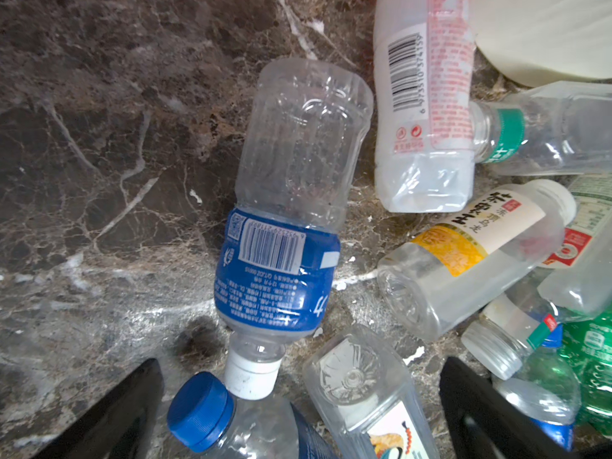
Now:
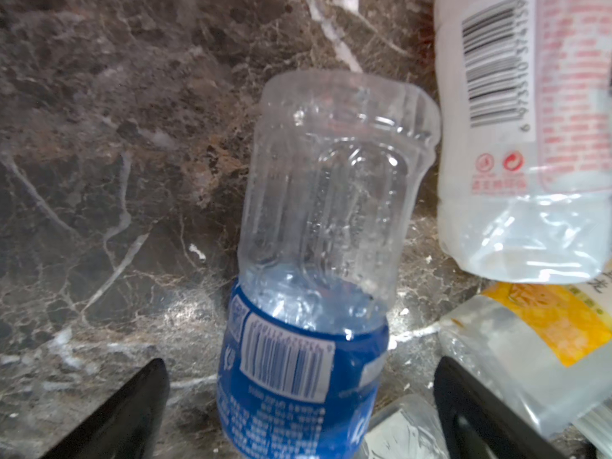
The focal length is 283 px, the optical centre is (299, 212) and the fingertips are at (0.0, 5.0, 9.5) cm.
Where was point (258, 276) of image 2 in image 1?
[253, 194]
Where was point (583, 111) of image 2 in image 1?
[453, 103]
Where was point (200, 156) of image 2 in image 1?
[204, 121]
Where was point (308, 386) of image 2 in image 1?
[288, 262]
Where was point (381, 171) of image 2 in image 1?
[337, 123]
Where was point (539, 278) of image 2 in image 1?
[434, 209]
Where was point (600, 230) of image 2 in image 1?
[465, 176]
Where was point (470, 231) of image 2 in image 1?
[394, 177]
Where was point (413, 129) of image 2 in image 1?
[357, 101]
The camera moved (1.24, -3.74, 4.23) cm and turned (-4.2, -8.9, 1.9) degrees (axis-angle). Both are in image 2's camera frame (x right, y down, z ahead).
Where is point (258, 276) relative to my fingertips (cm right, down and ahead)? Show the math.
Same point in image 1: (253, 194)
Lens distortion: small
Without the rotation = (253, 194) rotated by (4.2, 8.9, -1.9) degrees = (296, 174)
Shift in y = 174 - 276 = -102 px
Pixels from centre = 174 - 212 = -38 px
Depth = (focal length * move down - pixels from centre * move ahead) / shift = (283 * (-3.74) - (-38) * 4.23) / (-102) = (-1058.42 - (-160.74)) / (-102) = -897.68 / (-102) = 8.8 cm
Right of the camera = (x - centre x) * depth / focal length = (258 - 299) * 8.8 / 283 = -1.3 cm
Down from the camera = (y - centre y) * depth / focal length = (276 - 212) * 8.8 / 283 = 2.0 cm
Offset = (right, down, depth) - fingertips = (-1.3, 2.0, 8.8) - (0.0, 5.0, 9.5) = (-1.3, -3.0, -0.7) cm
Would closing now pinch that exact spot? no
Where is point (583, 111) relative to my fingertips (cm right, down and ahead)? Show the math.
Same point in image 1: (453, 103)
Lens distortion: small
Without the rotation = (453, 103) rotated by (4.2, 8.9, -1.9) degrees = (518, 58)
Shift in x = 518 - 583 = -65 px
Pixels from centre = 518 - 299 = 219 px
Depth = (focal length * move right - pixels from centre * move ahead) / shift = (283 * 1.24 - 219 * 4.23) / (-65) = (350.92 - 926.37) / (-65) = -575.45 / (-65) = 8.9 cm
Right of the camera ≈ 9.0 cm
Down from the camera ≈ -3.0 cm
Offset = (right, down, depth) - fingertips = (9.0, -3.0, 8.9) - (0.0, 5.0, 9.5) = (9.0, -8.0, -0.6) cm
Would closing now pinch that exact spot? no
